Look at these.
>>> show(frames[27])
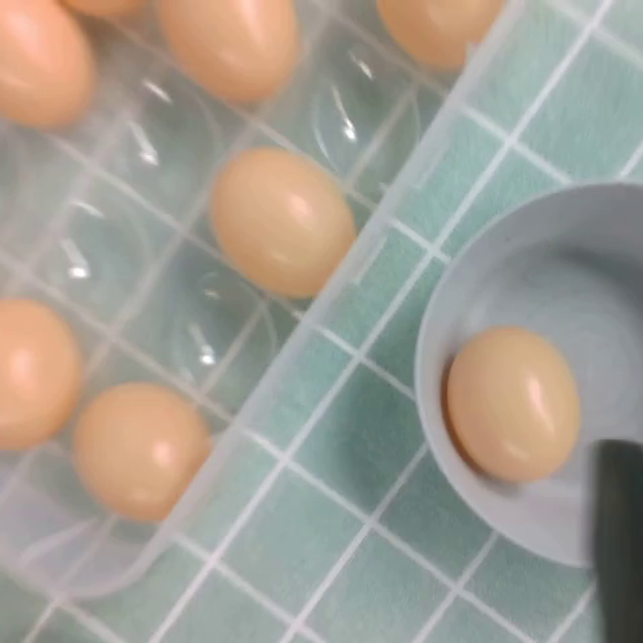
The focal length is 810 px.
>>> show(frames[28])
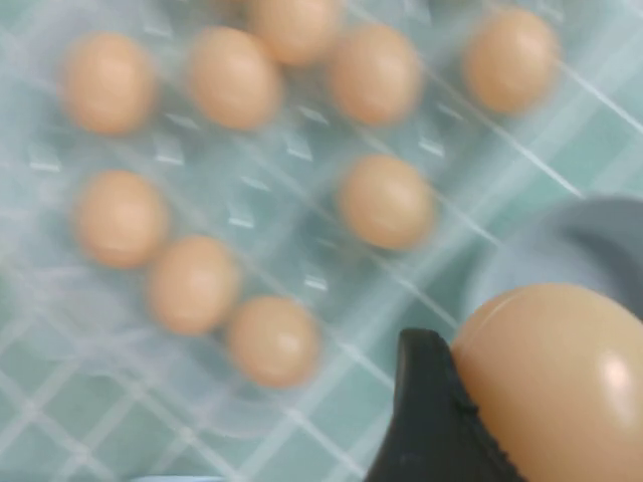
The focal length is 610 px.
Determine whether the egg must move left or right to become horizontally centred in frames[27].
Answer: Left
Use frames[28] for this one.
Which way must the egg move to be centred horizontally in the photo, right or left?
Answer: Right
